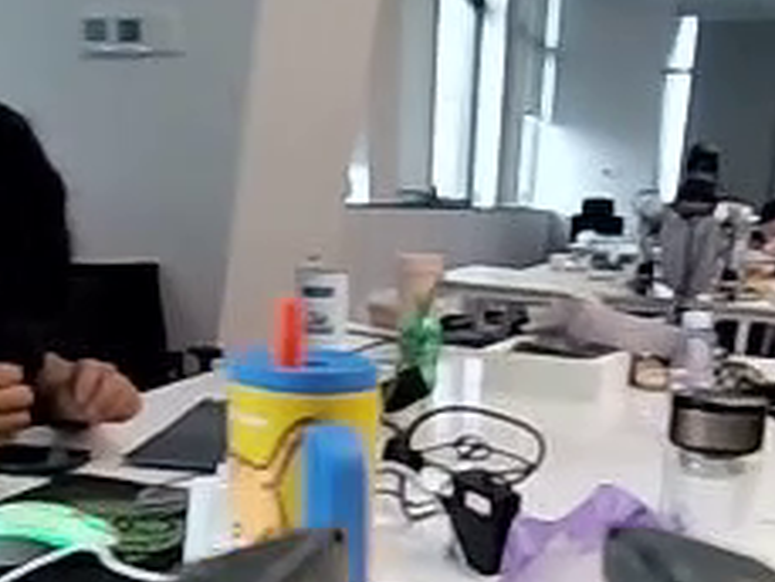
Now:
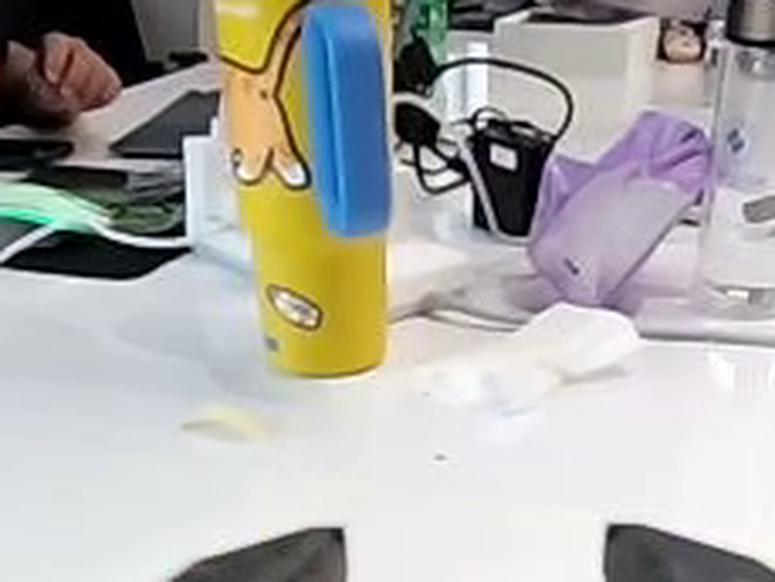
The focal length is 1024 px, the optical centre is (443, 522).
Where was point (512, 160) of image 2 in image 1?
[485, 506]
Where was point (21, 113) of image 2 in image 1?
[49, 417]
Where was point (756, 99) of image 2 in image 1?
[694, 491]
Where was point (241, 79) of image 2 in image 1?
[247, 471]
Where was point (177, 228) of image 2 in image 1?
[176, 550]
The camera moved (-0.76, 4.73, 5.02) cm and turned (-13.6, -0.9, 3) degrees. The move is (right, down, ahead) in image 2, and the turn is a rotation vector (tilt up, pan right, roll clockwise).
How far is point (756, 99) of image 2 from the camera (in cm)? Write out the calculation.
Same point in image 1: (694, 491)
Lens distortion: small
With the camera's turn undone = (694, 491) rotated by (13.6, 0.9, -3) degrees = (712, 226)
Parallax in y = 226 - 99 = 127 px
Pixels from centre = 226 - 522 = -296 px
Depth = (focal length * move down - pixels from centre * move ahead) / parallax = (1024 * 4.73 - (-296) * 5.02) / 127 = (4843.52 - (-1485.92)) / 127 = 6329.44 / 127 = 49.8 cm
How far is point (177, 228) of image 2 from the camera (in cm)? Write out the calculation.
Same point in image 1: (176, 550)
Lens distortion: small
With the camera's turn undone = (176, 550) rotated by (13.6, 0.9, -3) degrees = (183, 318)
Parallax in y = 318 - 228 = 90 px
Pixels from centre = 318 - 522 = -204 px
Depth = (focal length * move down - pixels from centre * move ahead) / parallax = (1024 * 4.73 - (-204) * 5.02) / 90 = (4843.52 - (-1024.08)) / 90 = 5867.6 / 90 = 65.2 cm
